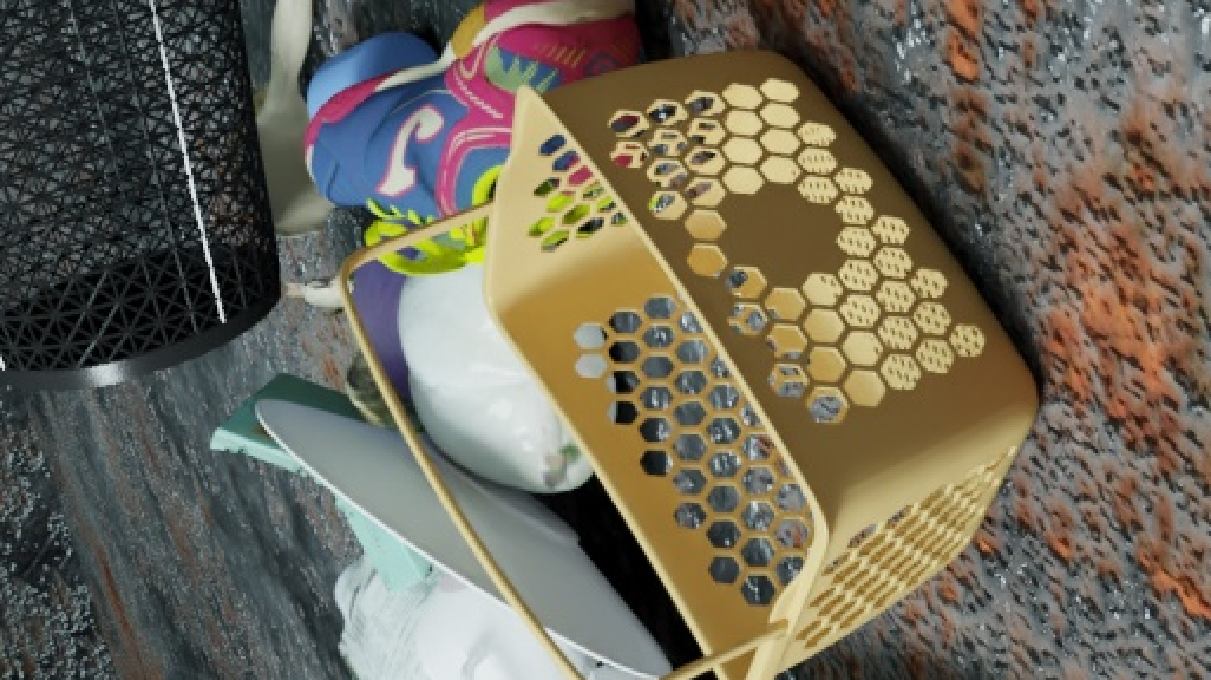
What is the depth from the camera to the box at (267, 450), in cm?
117.7
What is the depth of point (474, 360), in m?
0.956
